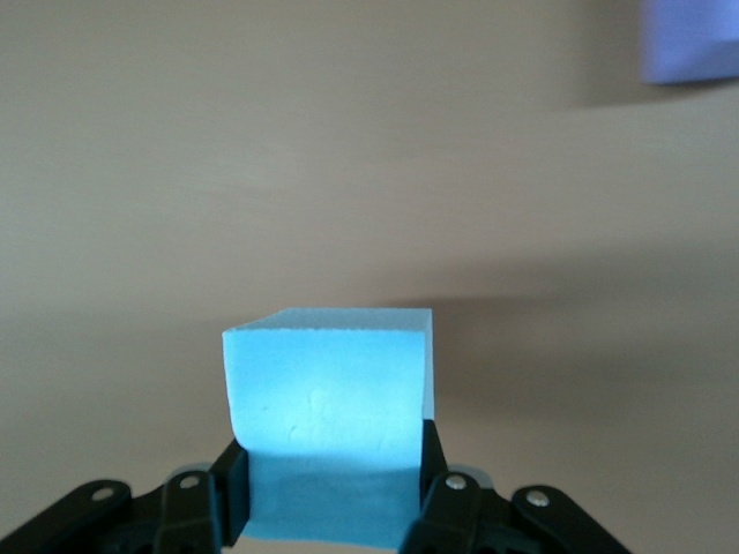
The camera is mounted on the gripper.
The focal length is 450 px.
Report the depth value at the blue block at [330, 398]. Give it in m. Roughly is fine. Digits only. 0.13
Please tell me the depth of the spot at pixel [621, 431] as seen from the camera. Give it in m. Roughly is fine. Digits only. 0.26
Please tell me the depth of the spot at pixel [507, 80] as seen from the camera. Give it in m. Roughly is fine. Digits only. 0.24
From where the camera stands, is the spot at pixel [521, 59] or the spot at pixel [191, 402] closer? spot at pixel [521, 59]
